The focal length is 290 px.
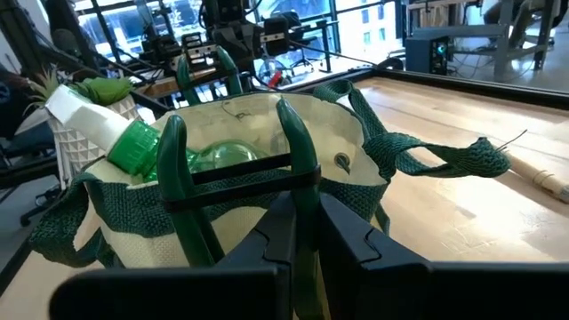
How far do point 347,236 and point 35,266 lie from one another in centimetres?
40.3

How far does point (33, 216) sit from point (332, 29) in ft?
14.287

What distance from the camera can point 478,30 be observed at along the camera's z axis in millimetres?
2759

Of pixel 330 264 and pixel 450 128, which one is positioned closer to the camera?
pixel 330 264

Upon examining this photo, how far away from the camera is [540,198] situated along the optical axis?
0.266 metres

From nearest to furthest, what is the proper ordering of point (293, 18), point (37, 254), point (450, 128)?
point (37, 254) → point (450, 128) → point (293, 18)

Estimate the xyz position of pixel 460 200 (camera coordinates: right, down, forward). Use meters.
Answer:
(0.176, 0.041, 0.285)

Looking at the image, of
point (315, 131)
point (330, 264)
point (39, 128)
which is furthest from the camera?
point (39, 128)

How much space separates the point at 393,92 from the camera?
61.6cm

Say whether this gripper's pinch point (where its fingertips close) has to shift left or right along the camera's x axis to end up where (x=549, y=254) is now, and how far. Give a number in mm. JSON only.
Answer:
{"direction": "right", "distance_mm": 189}

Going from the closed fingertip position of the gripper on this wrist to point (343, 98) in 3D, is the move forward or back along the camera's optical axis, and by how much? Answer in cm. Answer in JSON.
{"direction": "forward", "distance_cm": 9.5}

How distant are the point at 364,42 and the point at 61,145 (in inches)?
193.47

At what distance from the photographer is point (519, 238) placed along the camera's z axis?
0.232 metres

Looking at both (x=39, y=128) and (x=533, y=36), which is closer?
(x=39, y=128)

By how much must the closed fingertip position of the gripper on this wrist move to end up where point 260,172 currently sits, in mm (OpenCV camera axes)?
(-19, -13, 1)

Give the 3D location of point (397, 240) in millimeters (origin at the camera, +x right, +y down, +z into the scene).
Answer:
(102, 72, 257)

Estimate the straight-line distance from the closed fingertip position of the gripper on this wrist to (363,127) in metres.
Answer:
0.086

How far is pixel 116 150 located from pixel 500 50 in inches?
135.53

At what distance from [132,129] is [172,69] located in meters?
1.526

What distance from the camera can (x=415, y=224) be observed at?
269 millimetres

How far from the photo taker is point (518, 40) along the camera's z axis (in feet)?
9.265

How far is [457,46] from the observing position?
10.207 ft

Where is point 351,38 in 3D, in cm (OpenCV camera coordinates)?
(110.2, -194.4, 465.8)

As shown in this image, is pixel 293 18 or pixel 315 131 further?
pixel 293 18

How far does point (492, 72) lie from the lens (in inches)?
113.34

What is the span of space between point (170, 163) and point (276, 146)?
0.491ft

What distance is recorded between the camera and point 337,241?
7.4 cm
